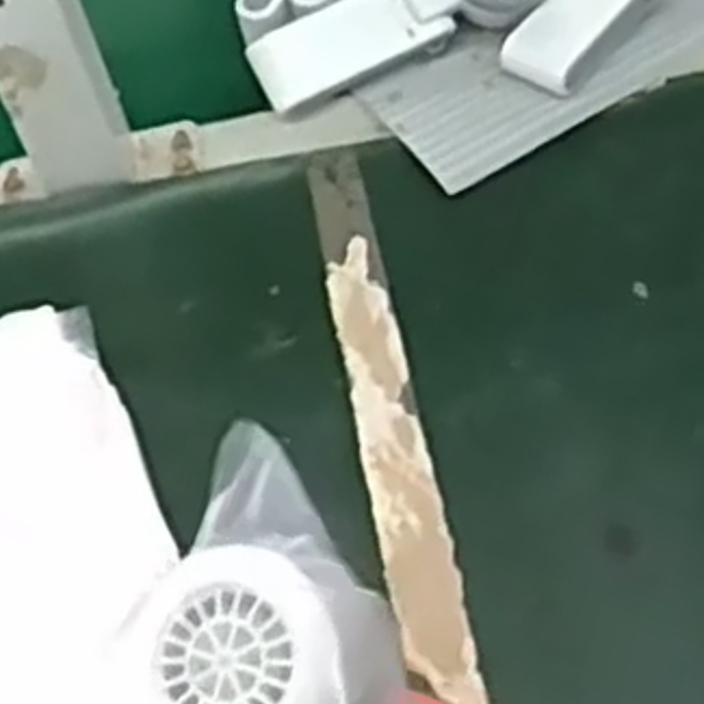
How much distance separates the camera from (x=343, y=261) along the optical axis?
62.4 cm

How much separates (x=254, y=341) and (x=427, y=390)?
8.2 centimetres

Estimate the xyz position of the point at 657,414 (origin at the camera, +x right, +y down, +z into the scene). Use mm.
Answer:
(129, 26, 565)

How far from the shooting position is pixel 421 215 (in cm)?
63.1

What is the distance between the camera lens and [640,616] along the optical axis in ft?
1.710

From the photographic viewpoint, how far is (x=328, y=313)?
60.8cm

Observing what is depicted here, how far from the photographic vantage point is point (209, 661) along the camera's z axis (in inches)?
14.68

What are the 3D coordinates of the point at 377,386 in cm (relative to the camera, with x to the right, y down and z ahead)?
(1.2, 1.4, 58.5)

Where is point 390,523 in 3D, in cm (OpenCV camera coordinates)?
(1.6, 6.7, 55.3)

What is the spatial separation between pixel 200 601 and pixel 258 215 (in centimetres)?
29.6

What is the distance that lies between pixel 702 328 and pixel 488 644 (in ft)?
0.549

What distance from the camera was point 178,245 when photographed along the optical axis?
0.637 m

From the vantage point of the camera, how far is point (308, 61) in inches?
26.36

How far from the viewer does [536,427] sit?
570 mm

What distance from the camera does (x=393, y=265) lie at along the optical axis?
0.619 meters

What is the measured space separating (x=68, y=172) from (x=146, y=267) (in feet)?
0.201

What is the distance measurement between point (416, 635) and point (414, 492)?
0.058 m
